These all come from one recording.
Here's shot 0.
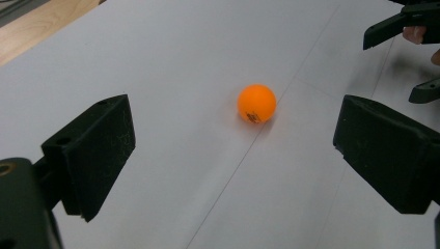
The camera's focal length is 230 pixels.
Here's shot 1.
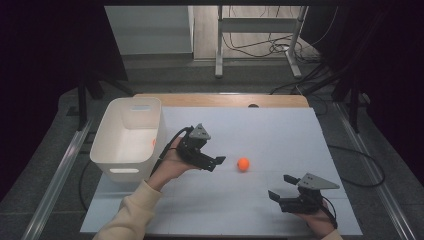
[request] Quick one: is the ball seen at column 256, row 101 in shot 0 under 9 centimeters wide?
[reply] Yes
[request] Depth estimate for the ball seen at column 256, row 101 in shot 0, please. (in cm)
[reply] About 21.7 centimeters
